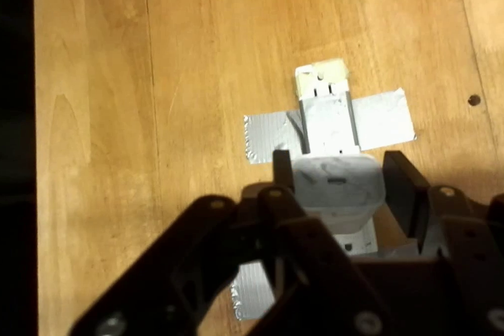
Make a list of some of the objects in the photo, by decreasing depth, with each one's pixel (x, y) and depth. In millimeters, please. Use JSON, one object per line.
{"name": "silver duct tape", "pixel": [252, 296], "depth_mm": 328}
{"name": "silver duct tape", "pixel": [383, 119], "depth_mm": 324}

